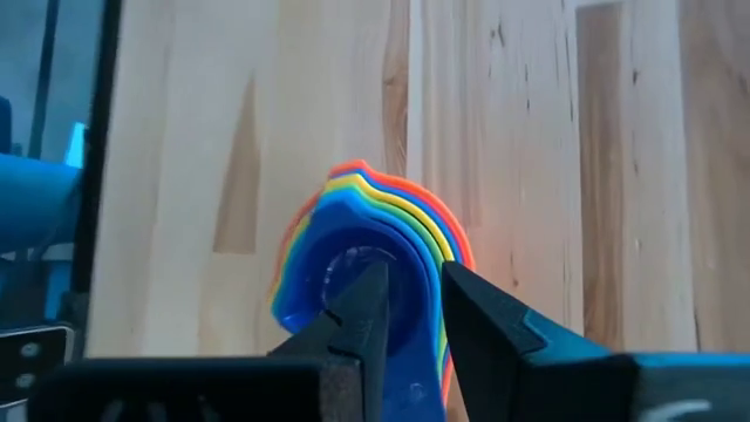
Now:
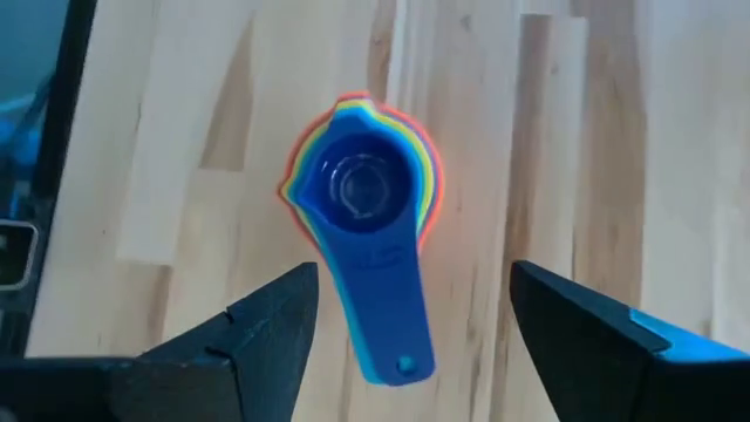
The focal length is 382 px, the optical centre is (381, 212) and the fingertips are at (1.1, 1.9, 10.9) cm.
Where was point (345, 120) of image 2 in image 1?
[329, 209]
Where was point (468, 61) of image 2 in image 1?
[506, 84]
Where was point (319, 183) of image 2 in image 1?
[306, 295]
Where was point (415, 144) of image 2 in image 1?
[423, 227]
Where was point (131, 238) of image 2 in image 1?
[156, 336]
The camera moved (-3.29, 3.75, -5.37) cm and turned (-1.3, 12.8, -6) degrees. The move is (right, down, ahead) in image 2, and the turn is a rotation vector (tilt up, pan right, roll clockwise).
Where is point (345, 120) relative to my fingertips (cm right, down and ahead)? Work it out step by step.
In image 1: (329, 209)
Lens distortion: small
Without the rotation = (329, 209) rotated by (1.3, -12.8, 6) degrees = (239, 189)
Disparity in x = 239 − 345 = -106 px
Pixels from centre = 239 − 381 = -142 px
Depth = (focal length × move right − pixels from centre × move ahead) ÷ disparity = (382 × (-3.29) − (-142) × (-5.37)) ÷ (-106) = (-1256.78 − 762.54) ÷ (-106) = -2019.32 ÷ (-106) = 19.1 cm
Right of the camera = (x − centre x) × depth ÷ focal length = (345 − 381) × 19.1 ÷ 382 = -1.8 cm
Down from the camera = (y − centre y) × depth ÷ focal length = (120 − 212) × 19.1 ÷ 382 = -4.6 cm
Offset = (right, down, depth) − fingertips = (-1.8, -4.6, 19.1) − (1.1, 1.9, 10.9) = (-2.9, -6.5, 8.2) cm
If I closed now, would that point be between the fingertips? no
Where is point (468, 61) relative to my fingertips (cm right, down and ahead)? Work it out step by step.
In image 1: (506, 84)
Lens distortion: small
Without the rotation = (506, 84) rotated by (1.3, -12.8, 6) degrees = (430, 90)
Disparity in x = 430 − 468 = -38 px
Pixels from centre = 430 − 381 = 49 px
Depth = (focal length × move right − pixels from centre × move ahead) ÷ disparity = (382 × (-3.29) − 49 × (-5.37)) ÷ (-38) = (-1256.78 − (-263.13)) ÷ (-38) = -993.65 ÷ (-38) = 26.1 cm
Right of the camera = (x − centre x) × depth ÷ focal length = (468 − 381) × 26.1 ÷ 382 = 5.9 cm
Down from the camera = (y − centre y) × depth ÷ focal length = (61 − 212) × 26.1 ÷ 382 = -10.3 cm
Offset = (right, down, depth) − fingertips = (5.9, -10.3, 26.1) − (1.1, 1.9, 10.9) = (4.8, -12.2, 15.2) cm
If I closed now, would that point be between the fingertips? no
